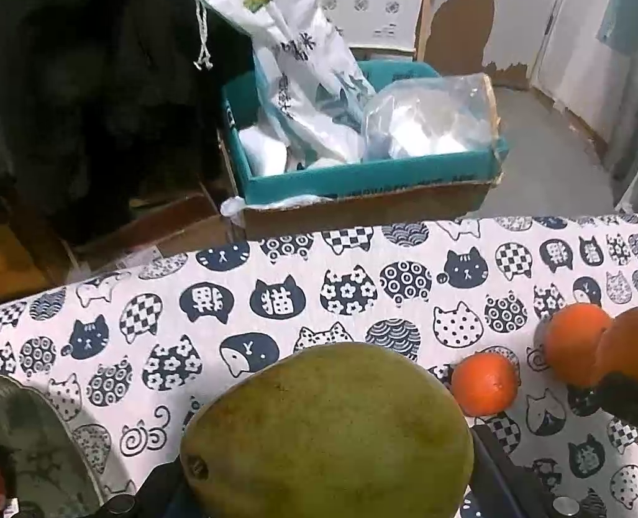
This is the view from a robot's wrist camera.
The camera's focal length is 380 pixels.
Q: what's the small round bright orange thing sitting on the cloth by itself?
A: looks like an orange or tangerine
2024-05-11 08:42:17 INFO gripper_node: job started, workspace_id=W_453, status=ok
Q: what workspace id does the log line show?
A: the workspace id is W_453.
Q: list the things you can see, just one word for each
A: fruit, tablecloth, box, bags, bowl, gripper, wall, floor
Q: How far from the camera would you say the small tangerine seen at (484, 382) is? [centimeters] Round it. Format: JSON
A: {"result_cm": 21}
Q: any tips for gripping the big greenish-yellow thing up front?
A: grip gently around the middle, don't squeeze
